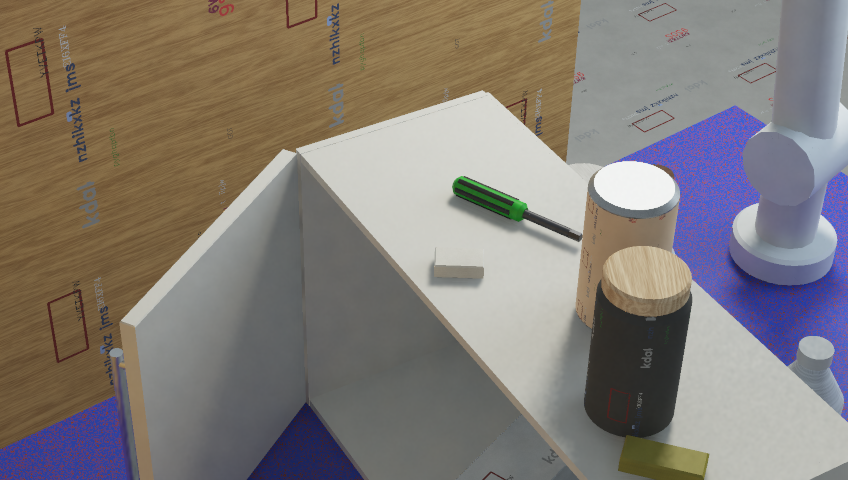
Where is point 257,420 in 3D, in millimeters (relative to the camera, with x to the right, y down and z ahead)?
(-152, 165, 1477)

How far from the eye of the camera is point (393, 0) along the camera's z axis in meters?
1.97

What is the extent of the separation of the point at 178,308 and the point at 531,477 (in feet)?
1.12

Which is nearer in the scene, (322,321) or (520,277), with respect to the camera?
(520,277)

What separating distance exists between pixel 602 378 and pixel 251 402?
0.45 m

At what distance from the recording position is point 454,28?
2.06 meters

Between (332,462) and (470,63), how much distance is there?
2.480 feet

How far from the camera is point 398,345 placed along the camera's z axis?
1.59 metres

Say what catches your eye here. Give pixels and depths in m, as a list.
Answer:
- jar (638, 341): 1.065 m
- screwdriver (506, 205): 1.311 m

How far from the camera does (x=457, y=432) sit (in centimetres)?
153.8

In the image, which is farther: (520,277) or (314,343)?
(314,343)

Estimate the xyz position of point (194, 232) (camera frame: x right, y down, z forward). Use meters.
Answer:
(-0.279, -0.009, 1.960)

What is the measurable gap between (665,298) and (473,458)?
1.656 ft

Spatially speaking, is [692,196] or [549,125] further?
[549,125]

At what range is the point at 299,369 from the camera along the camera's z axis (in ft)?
5.04

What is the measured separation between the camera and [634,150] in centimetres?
325.4

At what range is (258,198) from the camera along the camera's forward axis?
4.406 feet

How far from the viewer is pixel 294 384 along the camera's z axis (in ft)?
5.03
